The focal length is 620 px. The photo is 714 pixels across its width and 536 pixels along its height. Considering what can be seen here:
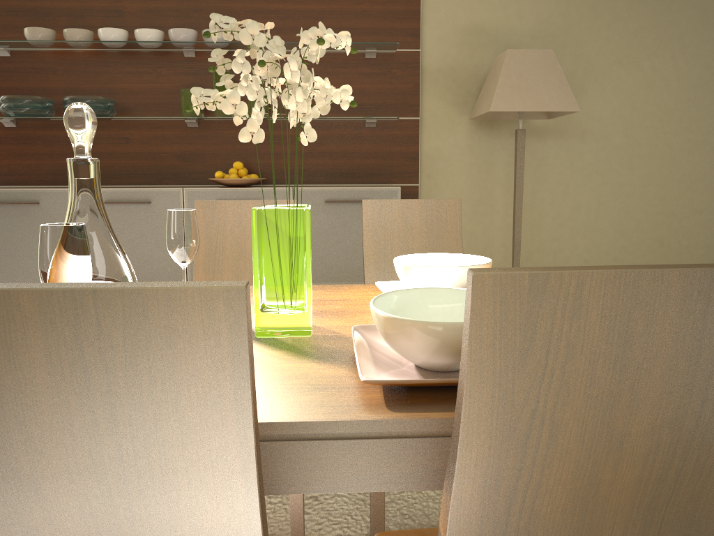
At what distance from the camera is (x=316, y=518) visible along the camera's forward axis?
2.01 metres

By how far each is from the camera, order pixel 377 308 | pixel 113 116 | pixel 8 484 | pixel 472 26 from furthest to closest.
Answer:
pixel 472 26, pixel 113 116, pixel 377 308, pixel 8 484

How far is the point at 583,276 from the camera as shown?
55 centimetres

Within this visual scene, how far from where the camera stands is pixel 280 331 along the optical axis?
119 centimetres

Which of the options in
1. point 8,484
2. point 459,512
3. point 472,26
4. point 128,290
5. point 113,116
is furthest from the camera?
point 472,26

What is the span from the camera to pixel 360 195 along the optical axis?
11.6ft

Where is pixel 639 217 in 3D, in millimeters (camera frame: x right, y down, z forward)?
(1833, -329, 4019)

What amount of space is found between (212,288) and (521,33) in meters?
3.81

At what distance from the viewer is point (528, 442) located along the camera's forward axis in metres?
0.60

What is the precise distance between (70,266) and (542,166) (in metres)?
3.48

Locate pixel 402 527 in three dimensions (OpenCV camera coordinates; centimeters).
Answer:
(14, 82, 196)

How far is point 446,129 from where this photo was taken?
3.88m

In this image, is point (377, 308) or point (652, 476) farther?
point (377, 308)

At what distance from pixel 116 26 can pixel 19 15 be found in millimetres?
557

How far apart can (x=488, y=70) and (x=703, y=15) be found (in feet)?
4.56

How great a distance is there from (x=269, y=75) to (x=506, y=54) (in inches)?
103

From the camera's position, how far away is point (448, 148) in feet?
12.8

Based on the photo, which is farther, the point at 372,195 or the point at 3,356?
the point at 372,195

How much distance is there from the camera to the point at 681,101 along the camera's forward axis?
12.9 ft

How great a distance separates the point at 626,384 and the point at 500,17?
3.66 metres

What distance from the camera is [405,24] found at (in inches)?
147

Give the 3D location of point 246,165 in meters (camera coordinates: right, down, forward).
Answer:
(-0.68, -0.63, 3.81)

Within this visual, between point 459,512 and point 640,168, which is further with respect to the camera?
point 640,168
